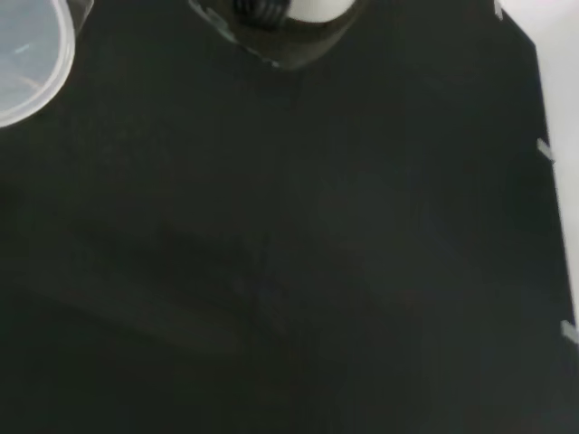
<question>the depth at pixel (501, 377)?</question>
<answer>That's 568 millimeters.</answer>
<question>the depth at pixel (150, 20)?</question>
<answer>That's 420 millimeters.</answer>
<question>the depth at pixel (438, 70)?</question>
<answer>That's 708 millimeters.</answer>
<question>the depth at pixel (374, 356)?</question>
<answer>That's 459 millimeters.</answer>
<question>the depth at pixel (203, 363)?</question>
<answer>That's 356 millimeters.</answer>
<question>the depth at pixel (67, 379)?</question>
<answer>That's 301 millimeters.</answer>
